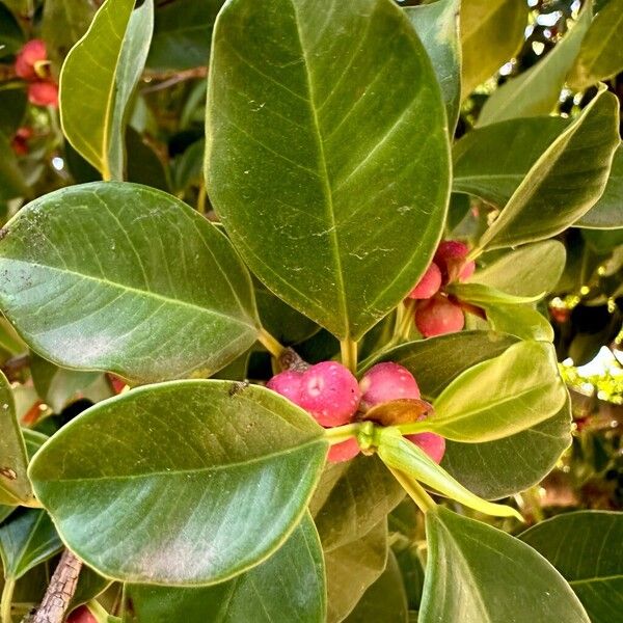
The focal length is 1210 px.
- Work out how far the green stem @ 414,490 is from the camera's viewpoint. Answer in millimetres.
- 210 millimetres.
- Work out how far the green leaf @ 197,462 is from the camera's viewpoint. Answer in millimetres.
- 187 millimetres.
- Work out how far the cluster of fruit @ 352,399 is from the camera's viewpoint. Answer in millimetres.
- 201 millimetres.
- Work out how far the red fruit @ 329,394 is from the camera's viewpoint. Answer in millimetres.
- 199 millimetres.
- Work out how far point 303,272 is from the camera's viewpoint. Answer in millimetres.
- 199 millimetres.
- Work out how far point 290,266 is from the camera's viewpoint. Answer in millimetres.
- 199 millimetres.
